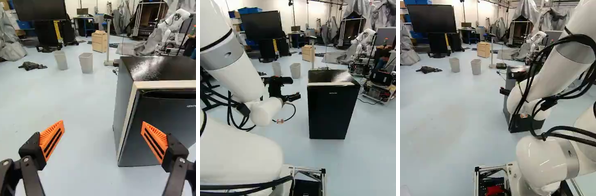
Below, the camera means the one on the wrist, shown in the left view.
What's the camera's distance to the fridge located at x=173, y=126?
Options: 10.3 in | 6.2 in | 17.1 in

17.1 in

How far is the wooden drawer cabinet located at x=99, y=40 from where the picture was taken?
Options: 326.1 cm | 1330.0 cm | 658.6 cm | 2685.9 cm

326.1 cm

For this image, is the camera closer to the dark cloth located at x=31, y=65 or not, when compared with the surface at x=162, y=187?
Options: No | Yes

No

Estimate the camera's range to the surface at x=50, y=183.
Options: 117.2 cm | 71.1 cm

71.1 cm

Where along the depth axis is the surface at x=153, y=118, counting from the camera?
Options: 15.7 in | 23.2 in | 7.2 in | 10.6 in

15.7 in

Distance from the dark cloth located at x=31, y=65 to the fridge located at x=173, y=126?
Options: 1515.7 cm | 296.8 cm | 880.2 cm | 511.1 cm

296.8 cm

